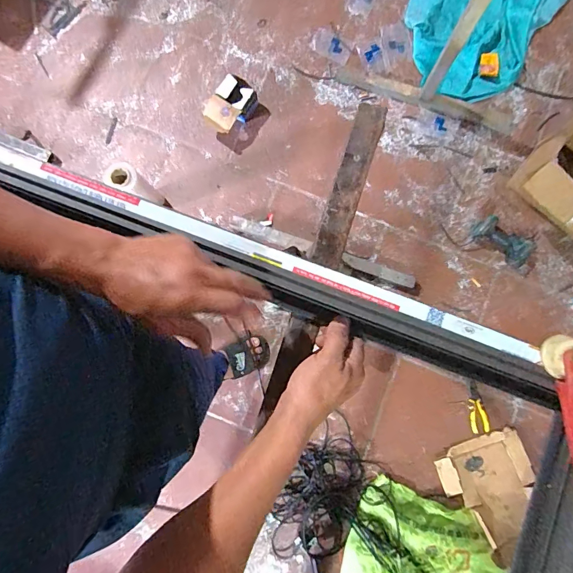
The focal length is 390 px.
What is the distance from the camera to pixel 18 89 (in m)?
1.402

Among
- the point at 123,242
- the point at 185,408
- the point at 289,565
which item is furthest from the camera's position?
the point at 289,565

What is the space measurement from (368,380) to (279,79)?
1.098 metres

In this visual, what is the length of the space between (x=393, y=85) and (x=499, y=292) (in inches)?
31.59

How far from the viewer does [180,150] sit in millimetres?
1373

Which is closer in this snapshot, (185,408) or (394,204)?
(185,408)

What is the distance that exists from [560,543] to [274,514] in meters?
0.999

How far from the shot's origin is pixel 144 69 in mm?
1403

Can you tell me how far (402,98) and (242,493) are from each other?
1377 mm

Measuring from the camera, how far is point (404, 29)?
4.603 feet

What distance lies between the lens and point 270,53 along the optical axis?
140.9 cm

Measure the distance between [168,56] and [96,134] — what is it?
0.388m

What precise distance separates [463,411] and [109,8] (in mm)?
1884

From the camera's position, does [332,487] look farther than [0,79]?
No

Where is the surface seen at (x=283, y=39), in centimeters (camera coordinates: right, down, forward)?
(-1.1, -91.9, 141.0)

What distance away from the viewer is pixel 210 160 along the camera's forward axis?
136.2 cm

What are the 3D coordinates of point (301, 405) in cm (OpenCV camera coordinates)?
(1.5, 12.0, 40.4)

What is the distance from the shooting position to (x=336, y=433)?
1.276 m

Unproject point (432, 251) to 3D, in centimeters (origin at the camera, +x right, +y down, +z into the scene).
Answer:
(50.0, -12.1, 132.8)

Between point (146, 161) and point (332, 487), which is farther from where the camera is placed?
point (146, 161)

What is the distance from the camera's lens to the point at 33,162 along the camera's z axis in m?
0.441

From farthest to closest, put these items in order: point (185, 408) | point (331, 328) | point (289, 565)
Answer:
1. point (289, 565)
2. point (185, 408)
3. point (331, 328)

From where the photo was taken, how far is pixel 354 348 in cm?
45.2
